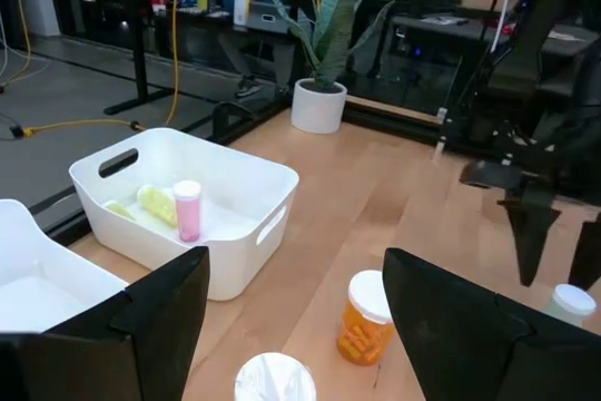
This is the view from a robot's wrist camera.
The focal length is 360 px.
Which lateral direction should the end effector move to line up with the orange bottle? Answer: right
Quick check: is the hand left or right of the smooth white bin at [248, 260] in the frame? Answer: right
